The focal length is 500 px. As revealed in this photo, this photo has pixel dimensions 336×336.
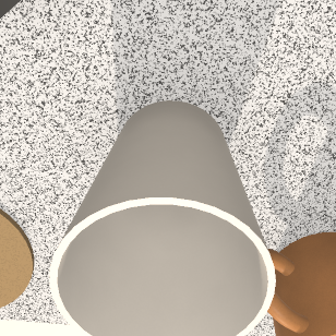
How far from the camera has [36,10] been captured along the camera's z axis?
0.821ft

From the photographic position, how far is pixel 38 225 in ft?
1.06

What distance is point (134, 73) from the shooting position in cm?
26.5

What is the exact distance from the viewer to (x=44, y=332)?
14.81 inches

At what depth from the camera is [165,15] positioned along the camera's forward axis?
248 mm

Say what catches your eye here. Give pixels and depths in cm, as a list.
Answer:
- mug (335,306): 26.7 cm
- cup (165,252): 26.4 cm
